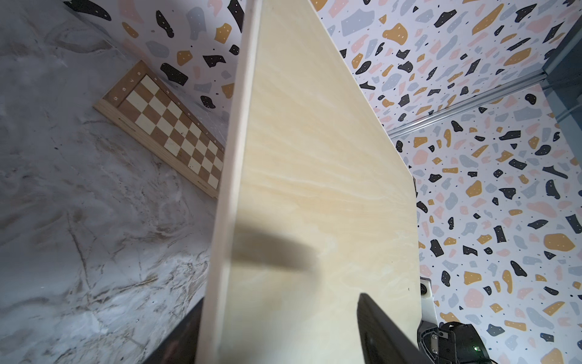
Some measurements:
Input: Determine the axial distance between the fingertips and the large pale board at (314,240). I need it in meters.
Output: 0.028
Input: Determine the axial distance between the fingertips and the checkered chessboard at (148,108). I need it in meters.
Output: 0.300
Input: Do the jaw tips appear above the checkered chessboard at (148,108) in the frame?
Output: no
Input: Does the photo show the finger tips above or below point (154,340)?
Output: above
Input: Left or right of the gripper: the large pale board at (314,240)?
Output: right
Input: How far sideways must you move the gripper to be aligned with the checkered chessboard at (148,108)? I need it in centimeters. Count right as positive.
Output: -23.3
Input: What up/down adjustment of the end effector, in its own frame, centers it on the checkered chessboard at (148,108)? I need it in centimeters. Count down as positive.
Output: -4.8
